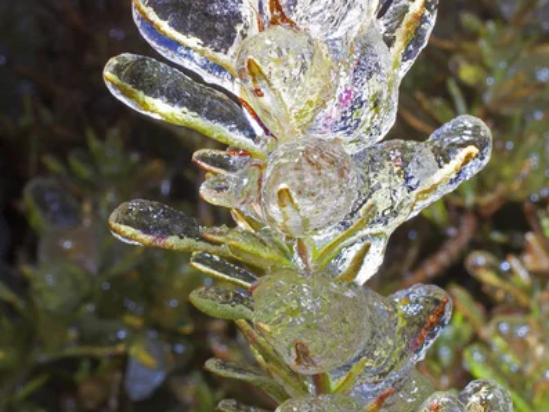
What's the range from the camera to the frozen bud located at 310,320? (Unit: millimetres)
About 184 millimetres
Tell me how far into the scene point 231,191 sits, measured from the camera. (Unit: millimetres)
About 193 millimetres
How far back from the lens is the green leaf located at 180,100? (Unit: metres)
About 0.189 metres
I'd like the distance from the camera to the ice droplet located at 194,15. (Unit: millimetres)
About 186 millimetres
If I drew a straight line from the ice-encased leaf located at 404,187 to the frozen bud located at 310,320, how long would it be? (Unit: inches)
About 0.8 inches
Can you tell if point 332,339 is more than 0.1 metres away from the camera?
Yes
